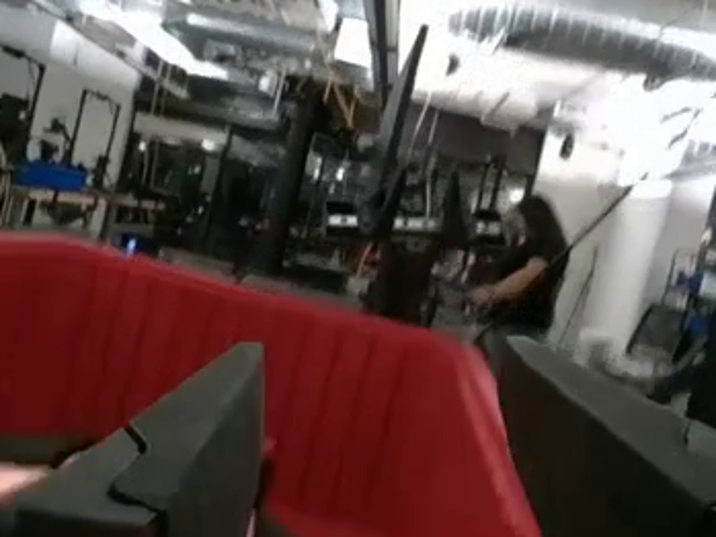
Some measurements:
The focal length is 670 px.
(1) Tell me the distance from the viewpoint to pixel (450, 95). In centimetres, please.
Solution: Pixel (450, 95) sits about 603.8 centimetres away.
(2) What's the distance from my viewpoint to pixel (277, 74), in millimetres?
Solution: Looks like 6358 millimetres.
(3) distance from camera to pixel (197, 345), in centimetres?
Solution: About 65.9 centimetres.
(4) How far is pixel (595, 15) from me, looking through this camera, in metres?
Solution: It's roughly 4.606 metres from the lens.
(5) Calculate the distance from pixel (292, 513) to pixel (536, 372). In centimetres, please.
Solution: 60.7 centimetres
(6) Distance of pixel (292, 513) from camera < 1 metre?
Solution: Yes
